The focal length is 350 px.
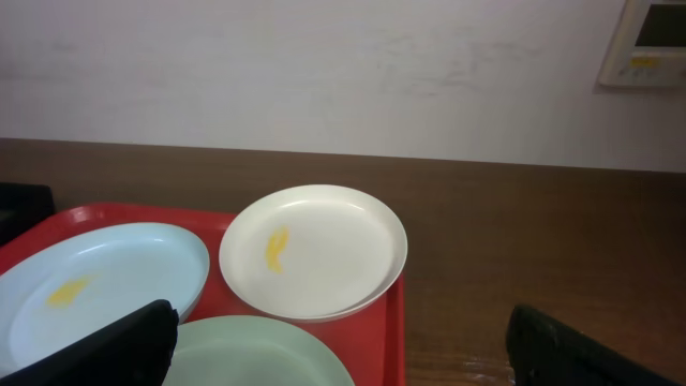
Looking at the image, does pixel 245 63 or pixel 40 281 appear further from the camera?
pixel 245 63

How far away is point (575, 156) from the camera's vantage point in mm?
601

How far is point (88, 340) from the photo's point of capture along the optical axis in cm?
6.9

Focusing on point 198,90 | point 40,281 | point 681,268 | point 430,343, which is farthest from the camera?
point 198,90

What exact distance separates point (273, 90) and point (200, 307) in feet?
1.297

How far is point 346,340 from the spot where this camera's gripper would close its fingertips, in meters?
0.205

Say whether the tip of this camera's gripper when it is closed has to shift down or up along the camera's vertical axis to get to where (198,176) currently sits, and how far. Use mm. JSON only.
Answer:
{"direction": "up", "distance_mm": 59}

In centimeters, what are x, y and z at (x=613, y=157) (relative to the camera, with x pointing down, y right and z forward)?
(-6.0, 47.2, 59.4)

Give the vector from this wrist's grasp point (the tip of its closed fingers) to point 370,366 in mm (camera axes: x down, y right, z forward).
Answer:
(97, 23, 167)

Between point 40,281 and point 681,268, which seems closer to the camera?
point 40,281

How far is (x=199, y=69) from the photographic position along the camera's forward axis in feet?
1.927

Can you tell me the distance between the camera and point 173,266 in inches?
13.85

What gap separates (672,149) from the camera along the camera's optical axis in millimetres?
578

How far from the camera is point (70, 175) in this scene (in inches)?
21.54

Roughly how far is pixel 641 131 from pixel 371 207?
50.5cm

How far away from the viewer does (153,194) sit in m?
0.495

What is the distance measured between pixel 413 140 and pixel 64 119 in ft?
2.144

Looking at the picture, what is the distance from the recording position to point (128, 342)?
0.075m

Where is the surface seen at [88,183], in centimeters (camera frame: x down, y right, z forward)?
(-1.2, -38.1, 52.3)

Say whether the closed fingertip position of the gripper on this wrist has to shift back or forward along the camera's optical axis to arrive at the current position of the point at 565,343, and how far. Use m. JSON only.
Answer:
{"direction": "back", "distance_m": 0.024}

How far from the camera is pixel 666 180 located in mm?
554

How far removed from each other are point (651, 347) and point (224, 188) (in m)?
0.503

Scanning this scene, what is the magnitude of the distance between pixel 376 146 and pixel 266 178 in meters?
0.207

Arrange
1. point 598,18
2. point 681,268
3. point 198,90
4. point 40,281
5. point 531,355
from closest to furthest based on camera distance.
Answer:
point 531,355 → point 40,281 → point 681,268 → point 598,18 → point 198,90

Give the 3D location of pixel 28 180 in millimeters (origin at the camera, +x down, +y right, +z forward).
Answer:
(-17, -477, 527)

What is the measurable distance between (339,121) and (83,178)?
1.371 feet
